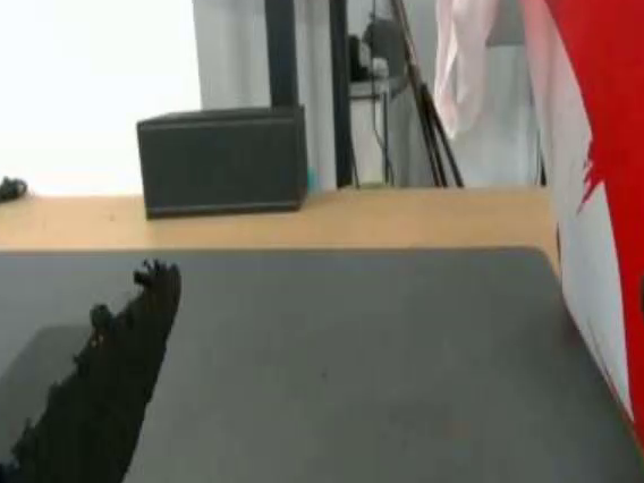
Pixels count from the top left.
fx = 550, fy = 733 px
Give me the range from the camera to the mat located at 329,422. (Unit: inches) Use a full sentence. In camera coordinates, the mat located at 329,422 has a depth of 12.8 inches.
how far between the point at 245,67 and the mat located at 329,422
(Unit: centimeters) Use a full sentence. The actual distance between the point at 245,67 and the mat located at 329,422 is close to 78.7 centimeters.
